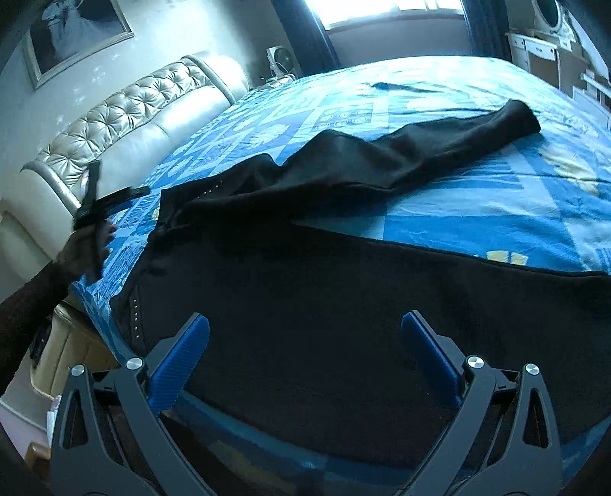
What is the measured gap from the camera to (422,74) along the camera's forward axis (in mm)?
630

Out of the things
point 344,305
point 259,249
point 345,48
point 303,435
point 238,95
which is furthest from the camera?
point 345,48

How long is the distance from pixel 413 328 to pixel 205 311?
220mm

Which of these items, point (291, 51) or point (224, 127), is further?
point (291, 51)

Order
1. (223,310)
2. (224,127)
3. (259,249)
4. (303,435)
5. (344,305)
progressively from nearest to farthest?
(303,435)
(344,305)
(223,310)
(259,249)
(224,127)

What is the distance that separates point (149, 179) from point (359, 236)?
107.5cm

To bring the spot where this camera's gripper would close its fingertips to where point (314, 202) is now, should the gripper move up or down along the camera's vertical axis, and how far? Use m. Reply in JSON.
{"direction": "up", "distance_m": 0.090}

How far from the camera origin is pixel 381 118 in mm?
424

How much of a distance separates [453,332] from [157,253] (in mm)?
445

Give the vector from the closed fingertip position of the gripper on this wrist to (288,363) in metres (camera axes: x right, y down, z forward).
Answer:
(-0.015, 0.057, 0.040)

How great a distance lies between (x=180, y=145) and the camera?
3.630 feet

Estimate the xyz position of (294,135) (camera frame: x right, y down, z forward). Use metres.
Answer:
(-0.028, -0.261, 0.514)

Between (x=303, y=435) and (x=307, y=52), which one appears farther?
(x=307, y=52)

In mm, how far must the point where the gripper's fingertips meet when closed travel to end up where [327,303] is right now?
71

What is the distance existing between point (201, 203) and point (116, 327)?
0.272 metres

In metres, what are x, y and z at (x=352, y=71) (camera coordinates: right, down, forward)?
(0.247, -0.926, 0.982)

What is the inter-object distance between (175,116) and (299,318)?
55.81 inches

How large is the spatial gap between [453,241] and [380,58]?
3083 millimetres

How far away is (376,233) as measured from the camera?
23.4 cm

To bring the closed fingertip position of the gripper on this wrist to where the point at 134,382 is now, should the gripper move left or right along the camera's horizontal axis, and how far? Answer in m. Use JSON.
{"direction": "left", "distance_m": 0.056}

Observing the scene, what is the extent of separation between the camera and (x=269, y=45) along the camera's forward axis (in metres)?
2.213

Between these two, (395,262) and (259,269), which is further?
(259,269)

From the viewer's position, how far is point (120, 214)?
764 mm

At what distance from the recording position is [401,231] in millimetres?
223

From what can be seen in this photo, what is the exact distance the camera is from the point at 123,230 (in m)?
0.601

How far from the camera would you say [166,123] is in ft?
3.366

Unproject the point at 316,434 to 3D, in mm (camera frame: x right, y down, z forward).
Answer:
(7, 130, 123)
